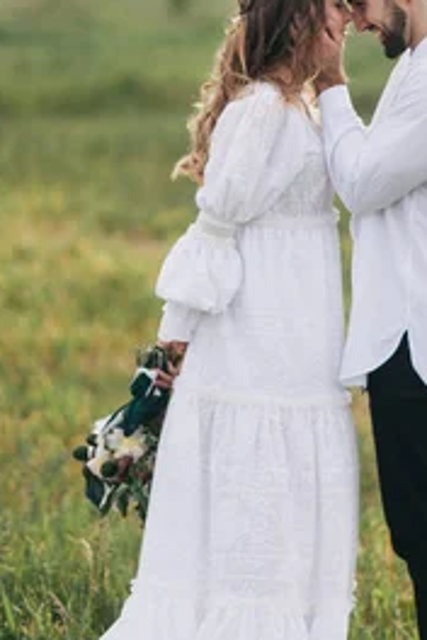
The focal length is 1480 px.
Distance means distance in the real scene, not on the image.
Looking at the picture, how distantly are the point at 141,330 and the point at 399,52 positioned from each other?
595 centimetres

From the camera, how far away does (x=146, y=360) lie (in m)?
4.43

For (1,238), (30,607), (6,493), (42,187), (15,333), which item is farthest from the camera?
(42,187)

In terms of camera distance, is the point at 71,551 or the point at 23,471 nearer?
the point at 71,551

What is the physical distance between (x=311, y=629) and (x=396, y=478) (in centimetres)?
54

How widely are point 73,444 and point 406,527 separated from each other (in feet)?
11.9

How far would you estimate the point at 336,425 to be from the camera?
4.34 metres

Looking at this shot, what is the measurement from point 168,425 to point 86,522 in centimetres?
194

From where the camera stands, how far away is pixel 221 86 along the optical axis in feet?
14.1

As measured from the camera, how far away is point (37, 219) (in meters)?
13.8

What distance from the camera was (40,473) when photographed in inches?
280

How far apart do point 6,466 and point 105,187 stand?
856 centimetres

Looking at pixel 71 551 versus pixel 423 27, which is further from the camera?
pixel 71 551

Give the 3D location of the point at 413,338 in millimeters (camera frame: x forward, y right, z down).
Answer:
(4106, 556, 51)

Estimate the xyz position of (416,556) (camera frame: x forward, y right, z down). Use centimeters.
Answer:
(426, 58, 67)

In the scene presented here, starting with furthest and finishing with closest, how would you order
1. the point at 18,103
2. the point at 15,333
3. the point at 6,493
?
the point at 18,103 → the point at 15,333 → the point at 6,493

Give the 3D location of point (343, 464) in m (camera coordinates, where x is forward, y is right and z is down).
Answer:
(4.35, 0.38, 0.42)

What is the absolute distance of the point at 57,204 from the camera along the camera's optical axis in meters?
14.3

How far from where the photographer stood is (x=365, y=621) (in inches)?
210

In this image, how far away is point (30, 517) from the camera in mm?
6471

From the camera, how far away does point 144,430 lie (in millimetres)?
4606

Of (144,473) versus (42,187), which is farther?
(42,187)

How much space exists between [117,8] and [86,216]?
23.3m
